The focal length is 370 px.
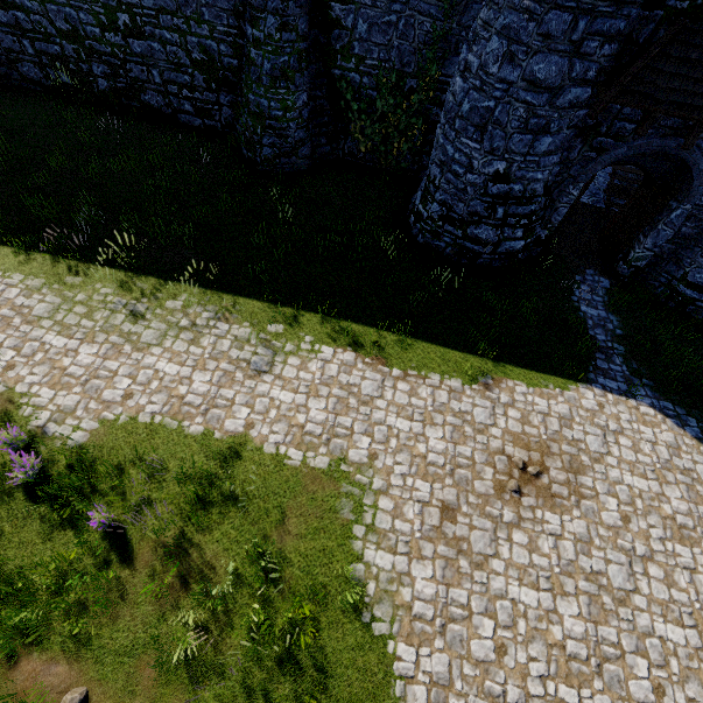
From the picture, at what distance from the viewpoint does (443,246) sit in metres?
12.2

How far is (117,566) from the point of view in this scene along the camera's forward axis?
6.56 m

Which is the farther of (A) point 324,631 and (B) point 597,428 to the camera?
(B) point 597,428

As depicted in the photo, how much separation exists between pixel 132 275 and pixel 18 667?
8.23m

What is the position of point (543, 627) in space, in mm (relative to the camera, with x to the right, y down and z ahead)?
(3460, 4973, 6771)

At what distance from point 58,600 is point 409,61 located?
15.8 metres

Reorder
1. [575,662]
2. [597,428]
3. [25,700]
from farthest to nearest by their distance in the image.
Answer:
[597,428] → [575,662] → [25,700]

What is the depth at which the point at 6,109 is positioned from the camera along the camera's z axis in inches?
550

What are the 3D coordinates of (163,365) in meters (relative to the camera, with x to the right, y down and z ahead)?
(-4.42, 0.33, 8.81)

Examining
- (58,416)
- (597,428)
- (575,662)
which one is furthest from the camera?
(597,428)

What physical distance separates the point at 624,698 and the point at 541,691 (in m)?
1.45

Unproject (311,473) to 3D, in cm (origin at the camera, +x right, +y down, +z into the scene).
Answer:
(-82, 254, 777)

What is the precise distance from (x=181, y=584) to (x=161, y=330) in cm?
567

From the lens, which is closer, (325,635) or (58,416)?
(325,635)

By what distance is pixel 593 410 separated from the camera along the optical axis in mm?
9464

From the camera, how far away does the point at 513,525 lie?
7.67 metres

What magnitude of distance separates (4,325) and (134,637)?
7.62m

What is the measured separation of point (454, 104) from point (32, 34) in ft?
51.6

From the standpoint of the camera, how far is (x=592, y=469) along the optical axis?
855cm

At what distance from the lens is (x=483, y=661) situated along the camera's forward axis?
6409 millimetres

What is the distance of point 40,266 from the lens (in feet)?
32.9

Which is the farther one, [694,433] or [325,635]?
[694,433]

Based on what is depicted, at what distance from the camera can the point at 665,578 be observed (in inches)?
293
